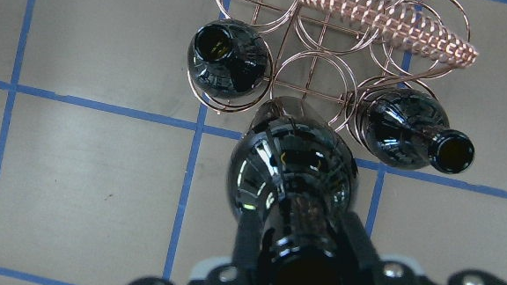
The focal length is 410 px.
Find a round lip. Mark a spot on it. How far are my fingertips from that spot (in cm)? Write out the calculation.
Where the fingertips would meet: at (298, 238), depth ≈ 16.0 cm
Round lip: at (204, 32), depth ≈ 26.1 cm
Ahead = object depth − fingertip depth = 26.1 − 16.0 = 10.1 cm
Right of the fingertips ≈ -5.3 cm
Down from the fingertips ≈ -9.4 cm
Distance = √(ahead² + right² + down²) = √(10.1² + (-5.3)² + (-9.4)²) = 14.8 cm
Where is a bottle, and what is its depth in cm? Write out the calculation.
Position in the image: (405, 131)
Opposite edges: (412, 168), (420, 91)
Size in pixels = √((420 − 412)² + (168 − 91)²) = 77 px
Real size ≈ 6.7 cm
Distance = focal length × real size / size in pixels = 410 × 6.7 / 77 = 35.7 cm
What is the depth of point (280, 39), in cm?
51.5
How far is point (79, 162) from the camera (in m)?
0.522
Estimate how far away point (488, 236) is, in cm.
51.7
